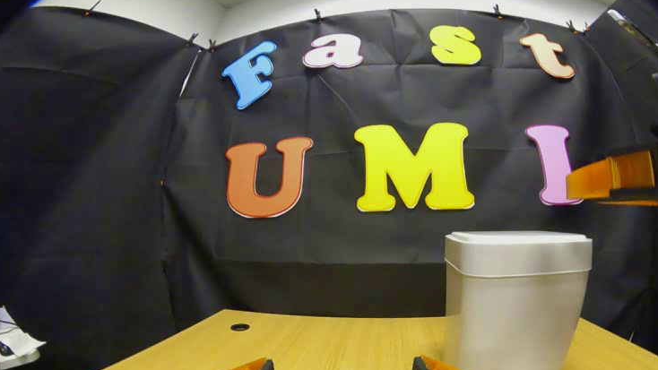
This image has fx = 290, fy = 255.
Prompt: what depth is the white desktop bin at 516,320 at
Give it in centimeters.
Response: 23.7cm

Prompt: Which has the lower depth value, the wooden table at 337,347 or point 183,181?
Response: The wooden table at 337,347

Prompt: I need to know if point 359,357 is closer than 30cm to the camera. Write 1 for yes and 0 for no.
Response: 0

Prompt: Is it the case that point 324,196 is closer to the camera than point 473,363? Write 1 for yes and 0 for no.
Response: 0

Prompt: How far does point 419,87 lie from the point of view of this shot? Give it in centimeters.
Response: 85.5cm

Prompt: Between point 524,102 and point 509,277, which is nearer the lens?
Response: Point 509,277

